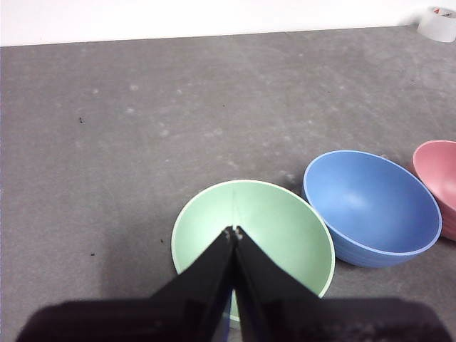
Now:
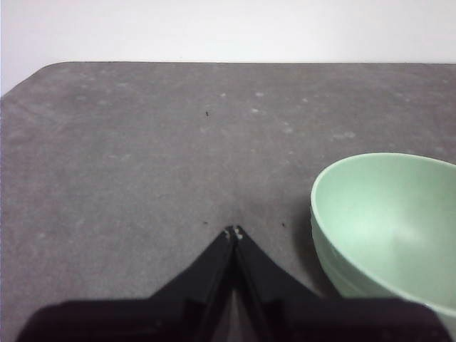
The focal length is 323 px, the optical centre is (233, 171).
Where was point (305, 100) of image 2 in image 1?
[179, 91]
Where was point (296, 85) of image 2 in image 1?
[170, 71]
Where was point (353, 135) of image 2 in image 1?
[221, 131]
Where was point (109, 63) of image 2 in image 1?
out of view
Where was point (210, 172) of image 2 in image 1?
[92, 196]
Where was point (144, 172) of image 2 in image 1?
[23, 208]
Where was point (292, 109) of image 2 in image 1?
[167, 105]
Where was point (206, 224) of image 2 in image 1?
[93, 255]
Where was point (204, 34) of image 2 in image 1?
[63, 13]
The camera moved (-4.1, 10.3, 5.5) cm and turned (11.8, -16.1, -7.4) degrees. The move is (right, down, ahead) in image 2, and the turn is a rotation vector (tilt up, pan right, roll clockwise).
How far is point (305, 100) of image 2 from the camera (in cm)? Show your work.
In image 1: (179, 91)
Lens distortion: small
Corrected for the turn = (179, 91) rotated by (-11.8, 16.1, 7.4) degrees = (277, 159)
Parallax in y = 159 - 100 = 59 px
Pixels from centre = 159 - 171 = -12 px
Depth = (focal length * move down - pixels from centre * move ahead) / parallax = (323 * 10.3 - (-12) * 5.5) / 59 = (3326.9 - (-66)) / 59 = 3392.9 / 59 = 57.5 cm
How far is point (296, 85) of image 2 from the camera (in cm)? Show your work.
In image 1: (170, 71)
Lens distortion: small
Corrected for the turn = (170, 71) rotated by (-11.8, 16.1, 7.4) degrees = (271, 140)
Parallax in y = 140 - 85 = 55 px
Pixels from centre = 140 - 171 = -31 px
Depth = (focal length * move down - pixels from centre * move ahead) / parallax = (323 * 10.3 - (-31) * 5.5) / 55 = (3326.9 - (-170.5)) / 55 = 3497.4 / 55 = 63.6 cm
